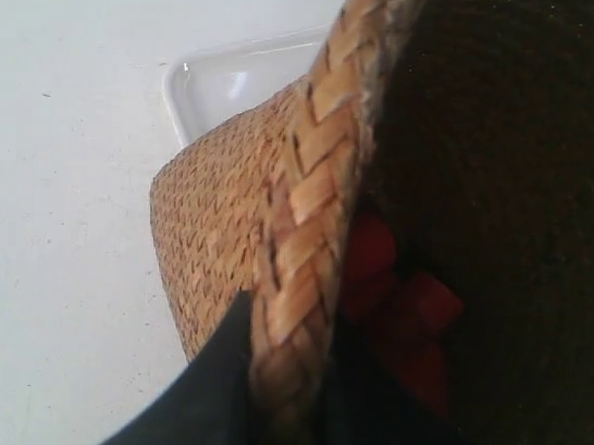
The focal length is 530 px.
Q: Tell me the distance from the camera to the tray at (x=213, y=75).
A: 42.3 cm
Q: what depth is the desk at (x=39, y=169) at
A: 36.4 cm
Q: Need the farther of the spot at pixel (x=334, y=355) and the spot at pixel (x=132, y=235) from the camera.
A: the spot at pixel (x=132, y=235)
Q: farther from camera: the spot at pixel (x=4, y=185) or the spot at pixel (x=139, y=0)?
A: the spot at pixel (x=139, y=0)
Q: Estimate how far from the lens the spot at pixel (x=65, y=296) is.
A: 35.0 cm
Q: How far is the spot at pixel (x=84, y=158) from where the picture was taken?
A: 37.5 cm
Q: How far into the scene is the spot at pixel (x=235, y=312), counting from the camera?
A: 10.2 cm
